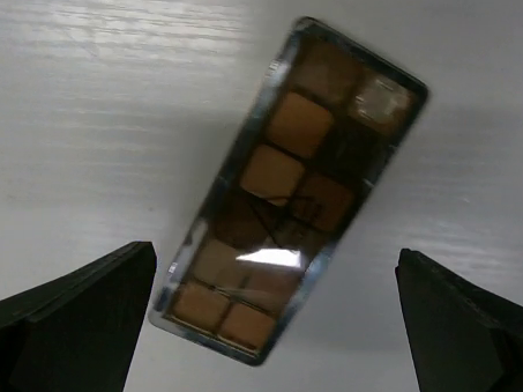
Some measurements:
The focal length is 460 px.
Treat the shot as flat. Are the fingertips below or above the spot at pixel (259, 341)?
Above.
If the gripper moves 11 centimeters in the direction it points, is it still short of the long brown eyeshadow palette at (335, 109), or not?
No.
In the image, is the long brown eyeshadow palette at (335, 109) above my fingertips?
Yes.
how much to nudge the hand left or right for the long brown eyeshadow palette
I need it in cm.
2.1 centimeters to the right.
